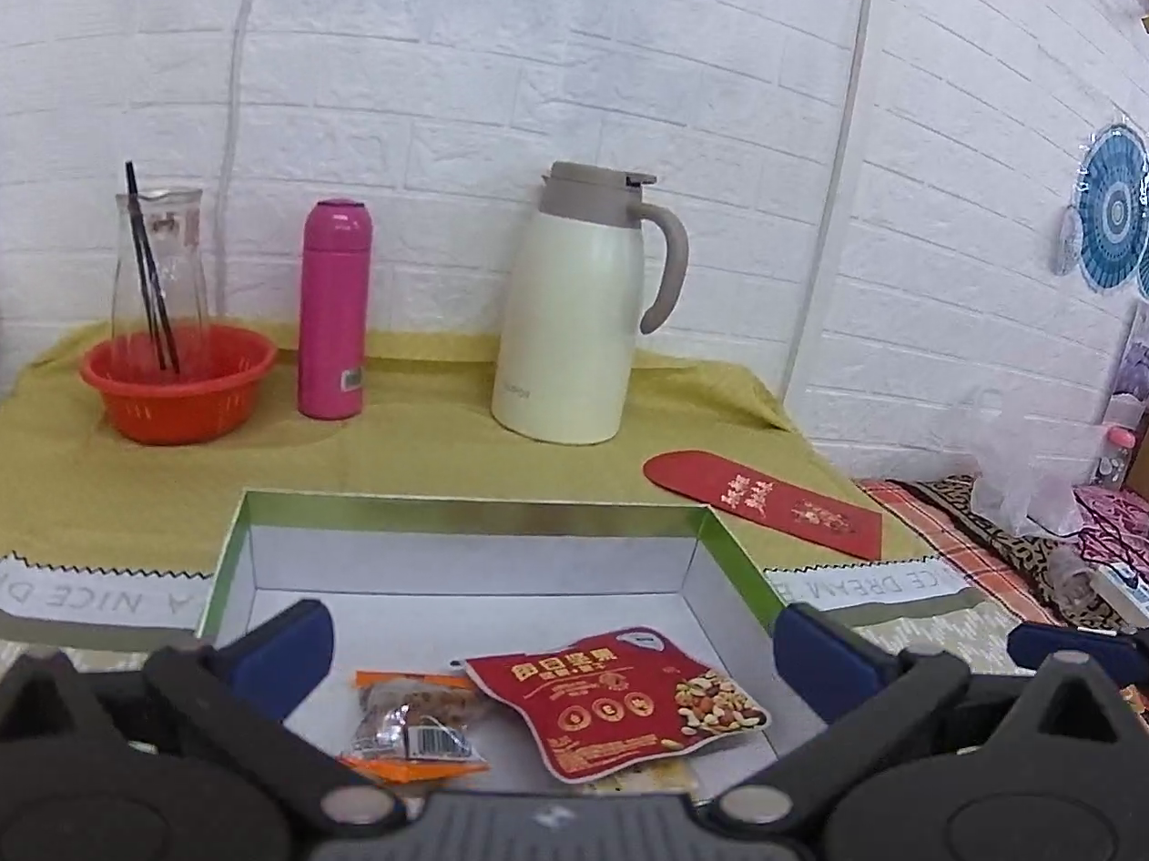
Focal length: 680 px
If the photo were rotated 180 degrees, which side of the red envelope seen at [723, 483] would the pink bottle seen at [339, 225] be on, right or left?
Right.
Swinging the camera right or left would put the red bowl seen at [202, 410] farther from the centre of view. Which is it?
Right.
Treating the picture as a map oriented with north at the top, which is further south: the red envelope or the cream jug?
The red envelope.
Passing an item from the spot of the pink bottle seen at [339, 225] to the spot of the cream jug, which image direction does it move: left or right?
Right.
